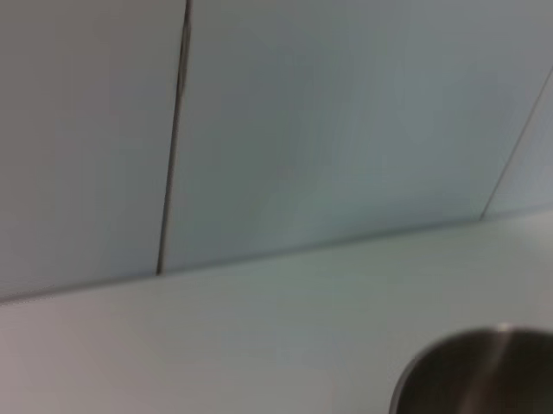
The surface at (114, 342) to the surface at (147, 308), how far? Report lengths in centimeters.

around 4.0 centimeters

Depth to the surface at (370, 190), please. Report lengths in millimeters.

around 497 millimeters

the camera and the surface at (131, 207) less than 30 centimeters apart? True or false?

false

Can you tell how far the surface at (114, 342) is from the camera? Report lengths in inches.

around 13.9 inches

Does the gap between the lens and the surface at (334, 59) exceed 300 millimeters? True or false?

true

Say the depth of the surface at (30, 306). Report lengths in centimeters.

around 36.6 centimeters

